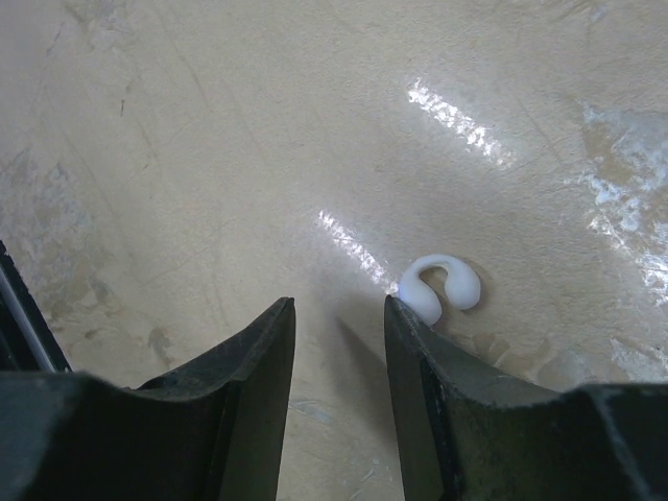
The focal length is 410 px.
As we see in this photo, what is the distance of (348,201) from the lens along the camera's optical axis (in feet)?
0.541

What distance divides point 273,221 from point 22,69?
0.798 feet

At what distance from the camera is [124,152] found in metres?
0.229

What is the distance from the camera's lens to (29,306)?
28.6cm

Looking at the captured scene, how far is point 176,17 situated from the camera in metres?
0.212

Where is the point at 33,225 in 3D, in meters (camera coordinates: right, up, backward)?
(-0.205, 0.021, -0.270)

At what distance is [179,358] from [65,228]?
123mm

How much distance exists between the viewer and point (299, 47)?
177 millimetres

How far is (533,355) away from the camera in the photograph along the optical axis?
0.133 m

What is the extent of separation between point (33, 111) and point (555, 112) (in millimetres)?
315

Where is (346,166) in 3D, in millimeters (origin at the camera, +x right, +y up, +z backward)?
(1, 36, -166)

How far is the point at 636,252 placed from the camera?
12.1cm

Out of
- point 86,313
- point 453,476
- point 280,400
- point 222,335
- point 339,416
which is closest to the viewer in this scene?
point 453,476

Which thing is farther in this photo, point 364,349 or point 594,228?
point 364,349

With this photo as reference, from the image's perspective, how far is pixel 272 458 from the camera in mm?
103

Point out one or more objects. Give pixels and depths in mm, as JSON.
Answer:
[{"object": "table", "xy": [209, 125], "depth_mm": 200}]

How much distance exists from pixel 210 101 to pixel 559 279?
0.172 meters

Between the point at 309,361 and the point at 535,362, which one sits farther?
the point at 309,361
